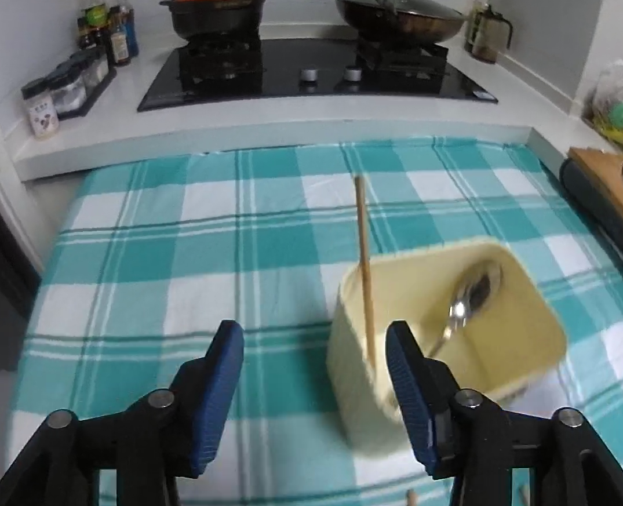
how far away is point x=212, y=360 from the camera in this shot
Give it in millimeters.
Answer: 96
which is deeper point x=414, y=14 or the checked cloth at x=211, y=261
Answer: point x=414, y=14
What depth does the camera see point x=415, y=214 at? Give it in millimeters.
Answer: 486
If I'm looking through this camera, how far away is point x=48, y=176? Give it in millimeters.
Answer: 527
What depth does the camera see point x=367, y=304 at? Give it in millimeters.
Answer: 258
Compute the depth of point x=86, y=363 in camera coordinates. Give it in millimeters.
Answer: 313
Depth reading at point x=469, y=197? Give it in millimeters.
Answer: 520
